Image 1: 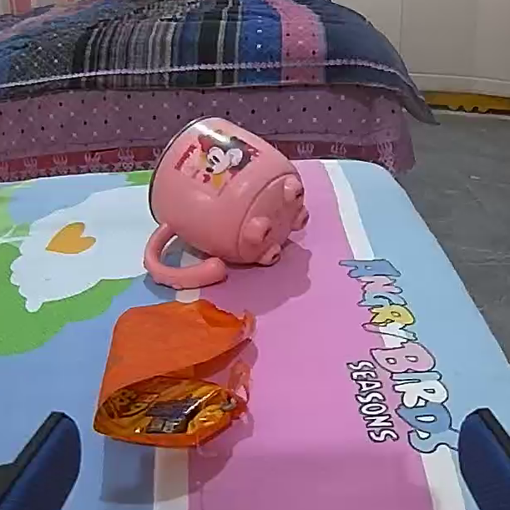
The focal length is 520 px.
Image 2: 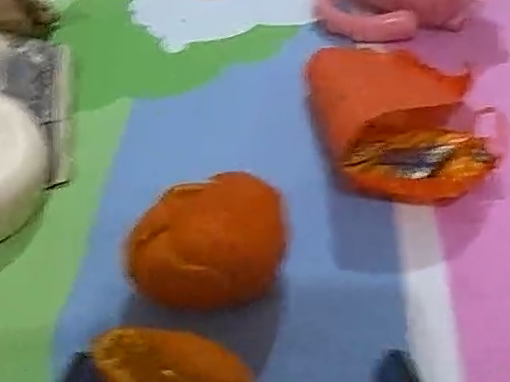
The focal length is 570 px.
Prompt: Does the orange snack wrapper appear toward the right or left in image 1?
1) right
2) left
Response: 2

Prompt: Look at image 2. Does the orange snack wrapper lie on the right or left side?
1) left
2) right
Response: 2

